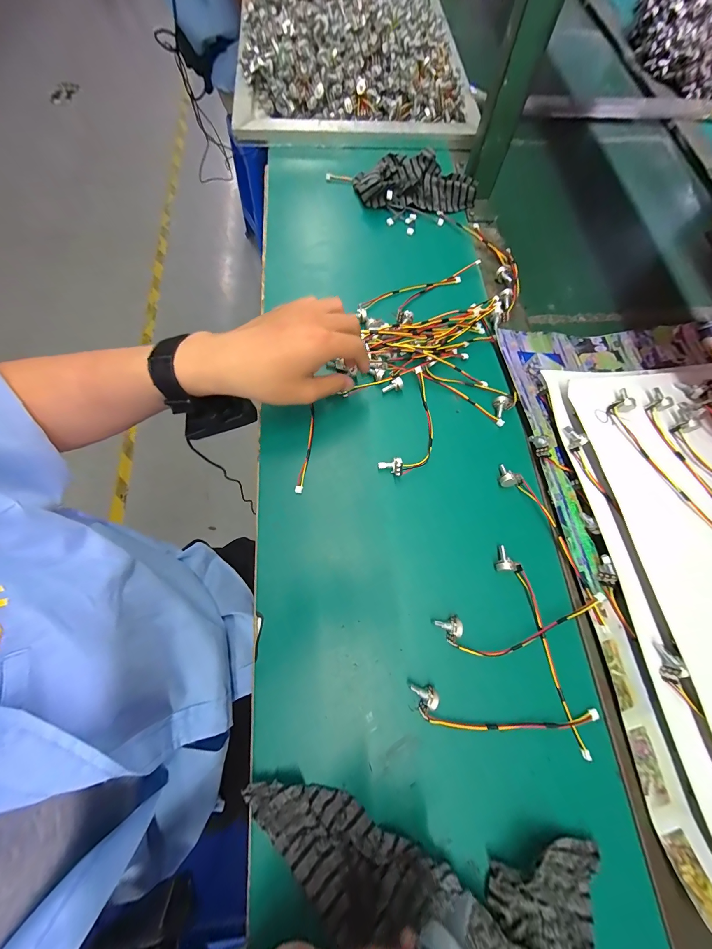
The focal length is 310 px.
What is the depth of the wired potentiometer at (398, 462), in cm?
34.6
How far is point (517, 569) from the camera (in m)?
0.276
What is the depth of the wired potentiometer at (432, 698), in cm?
26.1
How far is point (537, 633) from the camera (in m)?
0.277
